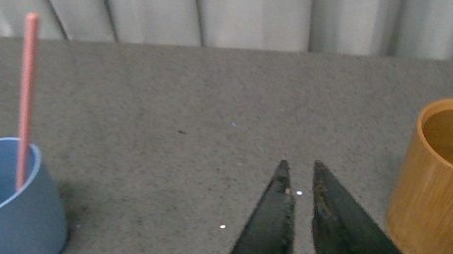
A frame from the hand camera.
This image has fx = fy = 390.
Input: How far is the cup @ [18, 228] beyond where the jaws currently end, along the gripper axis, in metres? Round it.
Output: Approximately 0.12 metres.
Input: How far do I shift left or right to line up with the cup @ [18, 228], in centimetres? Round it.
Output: Just about 19 centimetres to the left.
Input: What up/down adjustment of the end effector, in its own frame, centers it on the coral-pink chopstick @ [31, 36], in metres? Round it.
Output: Go 0.04 metres down.
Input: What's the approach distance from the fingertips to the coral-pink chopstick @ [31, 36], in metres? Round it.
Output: About 0.19 metres.
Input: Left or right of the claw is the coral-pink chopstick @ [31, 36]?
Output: Left, I think.
